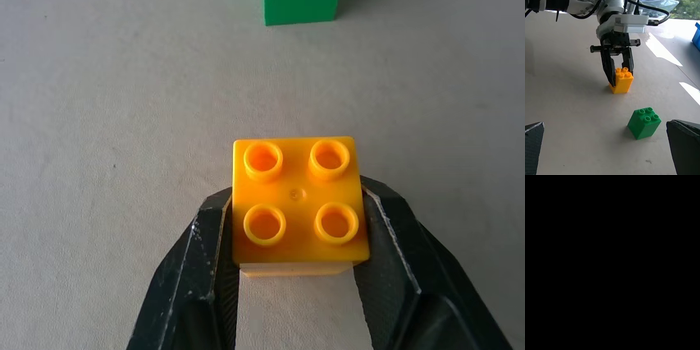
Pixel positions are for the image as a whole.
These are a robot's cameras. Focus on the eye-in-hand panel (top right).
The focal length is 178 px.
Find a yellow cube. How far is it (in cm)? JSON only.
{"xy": [622, 80], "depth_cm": 30.6}
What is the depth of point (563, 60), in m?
0.374
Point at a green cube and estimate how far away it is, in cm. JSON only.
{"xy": [643, 122], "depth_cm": 24.2}
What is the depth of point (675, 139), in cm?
9.0
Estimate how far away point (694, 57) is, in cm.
47.5
